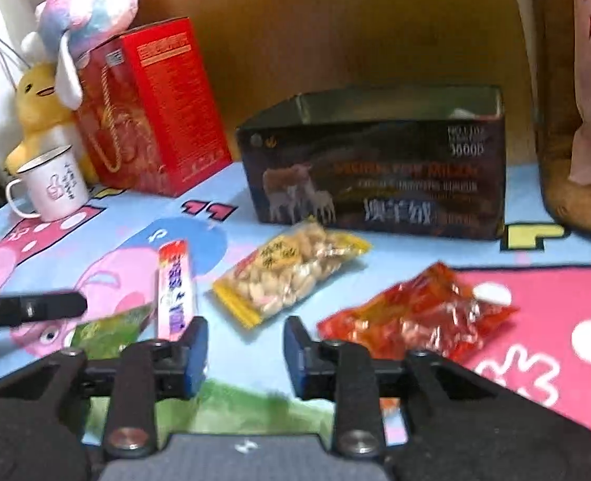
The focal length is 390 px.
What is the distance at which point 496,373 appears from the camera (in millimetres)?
160

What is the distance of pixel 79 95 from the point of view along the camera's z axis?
38.3cm

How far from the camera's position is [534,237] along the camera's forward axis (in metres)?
0.234

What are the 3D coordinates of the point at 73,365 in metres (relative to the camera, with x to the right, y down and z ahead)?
(-0.049, 0.029, 0.075)

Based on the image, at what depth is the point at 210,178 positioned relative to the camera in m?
0.453

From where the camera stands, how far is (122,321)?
0.250 metres

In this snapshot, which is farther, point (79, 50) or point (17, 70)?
point (17, 70)

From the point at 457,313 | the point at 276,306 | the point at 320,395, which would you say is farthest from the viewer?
the point at 276,306

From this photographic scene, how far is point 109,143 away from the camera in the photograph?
46.0 cm

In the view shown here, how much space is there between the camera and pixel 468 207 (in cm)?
24.0

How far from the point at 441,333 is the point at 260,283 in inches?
4.29

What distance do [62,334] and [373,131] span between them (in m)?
0.269

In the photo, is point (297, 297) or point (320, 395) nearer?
point (320, 395)

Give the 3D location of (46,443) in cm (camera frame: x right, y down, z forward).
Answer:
(-3.8, 3.3, 4.6)

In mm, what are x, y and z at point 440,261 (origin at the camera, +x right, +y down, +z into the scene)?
(92, 13, 236)

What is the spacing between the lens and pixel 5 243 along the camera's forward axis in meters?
0.445

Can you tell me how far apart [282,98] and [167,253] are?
0.257 metres

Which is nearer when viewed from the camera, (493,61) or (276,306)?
(276,306)

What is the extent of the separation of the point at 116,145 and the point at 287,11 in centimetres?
25.4

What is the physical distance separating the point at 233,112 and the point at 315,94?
149 mm

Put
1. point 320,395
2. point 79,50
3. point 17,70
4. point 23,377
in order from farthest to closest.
point 17,70 → point 79,50 → point 320,395 → point 23,377

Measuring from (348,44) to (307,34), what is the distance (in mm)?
46

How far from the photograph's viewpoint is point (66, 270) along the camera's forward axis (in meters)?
0.338
